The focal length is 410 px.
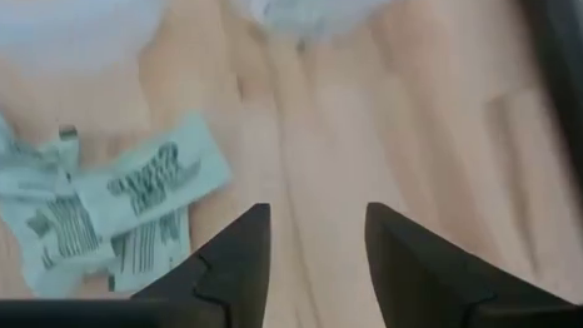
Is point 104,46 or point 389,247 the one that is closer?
point 389,247

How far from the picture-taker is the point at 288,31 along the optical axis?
204mm

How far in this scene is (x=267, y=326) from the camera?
0.637 ft

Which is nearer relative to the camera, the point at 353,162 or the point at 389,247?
the point at 389,247

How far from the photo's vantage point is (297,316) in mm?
200

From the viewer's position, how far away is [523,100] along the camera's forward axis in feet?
0.812

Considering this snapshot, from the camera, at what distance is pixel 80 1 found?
0.181m

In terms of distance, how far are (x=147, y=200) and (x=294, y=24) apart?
0.108 meters

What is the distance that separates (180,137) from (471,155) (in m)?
0.161

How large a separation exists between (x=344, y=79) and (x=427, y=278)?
6.06 inches

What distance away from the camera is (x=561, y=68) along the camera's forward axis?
24.7cm

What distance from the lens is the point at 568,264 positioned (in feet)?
0.808

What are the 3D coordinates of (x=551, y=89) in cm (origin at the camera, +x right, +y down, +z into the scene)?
(16.0, -4.6, 25.3)

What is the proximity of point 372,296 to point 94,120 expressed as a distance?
0.159 m

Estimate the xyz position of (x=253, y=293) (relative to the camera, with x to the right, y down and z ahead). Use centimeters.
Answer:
(-0.7, 2.4, 7.7)

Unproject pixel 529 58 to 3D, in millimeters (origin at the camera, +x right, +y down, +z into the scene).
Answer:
(145, -64, 249)

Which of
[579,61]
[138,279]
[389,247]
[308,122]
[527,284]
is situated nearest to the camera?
[527,284]

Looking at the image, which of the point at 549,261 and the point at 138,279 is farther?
the point at 549,261

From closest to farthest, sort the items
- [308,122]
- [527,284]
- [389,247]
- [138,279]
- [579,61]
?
[527,284] < [389,247] < [138,279] < [308,122] < [579,61]

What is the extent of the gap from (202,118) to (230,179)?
3.2cm

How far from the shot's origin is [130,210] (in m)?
0.177

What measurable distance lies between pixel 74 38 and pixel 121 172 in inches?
2.55

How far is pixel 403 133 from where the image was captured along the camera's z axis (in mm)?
222
